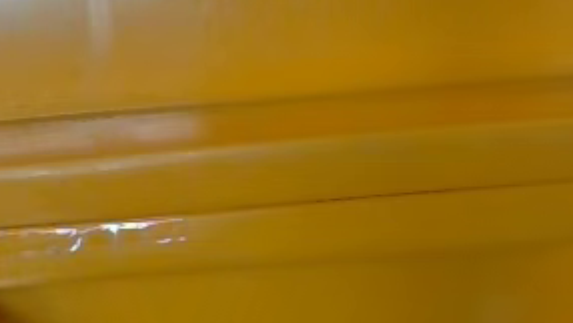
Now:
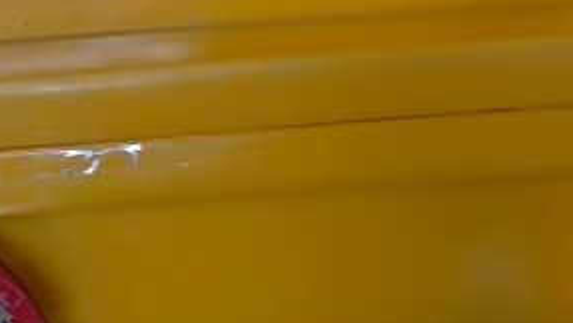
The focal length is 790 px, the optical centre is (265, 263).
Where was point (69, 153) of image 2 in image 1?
[63, 231]
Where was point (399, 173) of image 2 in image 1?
[363, 248]
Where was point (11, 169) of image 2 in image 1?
[2, 248]
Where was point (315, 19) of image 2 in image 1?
[291, 99]
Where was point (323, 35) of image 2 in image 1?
[295, 118]
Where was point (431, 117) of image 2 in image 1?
[391, 197]
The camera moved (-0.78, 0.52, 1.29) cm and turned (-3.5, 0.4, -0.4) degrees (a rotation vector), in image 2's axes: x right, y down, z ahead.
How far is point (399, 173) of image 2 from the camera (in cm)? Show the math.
Same point in image 1: (363, 248)
Lens distortion: small
Without the rotation = (363, 248) rotated by (3.5, -0.4, 0.4) degrees = (358, 200)
Shift in x = 358 − 399 = -41 px
Pixels from centre = 358 − 265 = 93 px
Depth = (focal length × move right − pixels from centre × move ahead) / shift = (790 × (-0.78) − 93 × 1.29) / (-41) = (-616.2 − 119.97) / (-41) = -736.17 / (-41) = 18.0 cm
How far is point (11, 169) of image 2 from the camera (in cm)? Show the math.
Same point in image 1: (2, 248)
Lens distortion: small
Without the rotation = (2, 248) rotated by (3.5, -0.4, 0.4) degrees = (-5, 198)
Shift in y = 198 − 169 = 29 px
Pixels from centre = 198 − 263 = -65 px
Depth = (focal length × move down − pixels from centre × move ahead) / shift = (790 × 0.52 − (-65) × 1.29) / 29 = (410.8 − (-83.85)) / 29 = 494.65 / 29 = 17.1 cm
